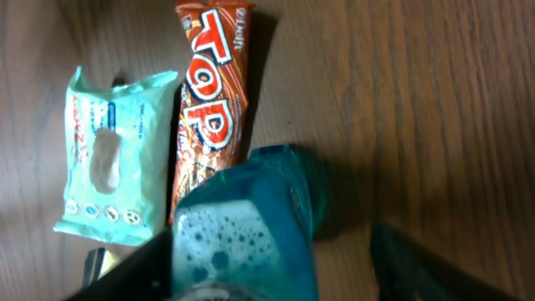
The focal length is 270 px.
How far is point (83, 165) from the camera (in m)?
0.180
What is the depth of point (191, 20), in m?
0.169
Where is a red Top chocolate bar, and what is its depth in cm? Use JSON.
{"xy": [212, 99], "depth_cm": 17.9}
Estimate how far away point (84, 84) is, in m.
0.184
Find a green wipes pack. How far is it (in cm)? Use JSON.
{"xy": [113, 155], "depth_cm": 17.4}
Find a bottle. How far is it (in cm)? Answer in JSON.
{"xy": [242, 226], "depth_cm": 7.1}
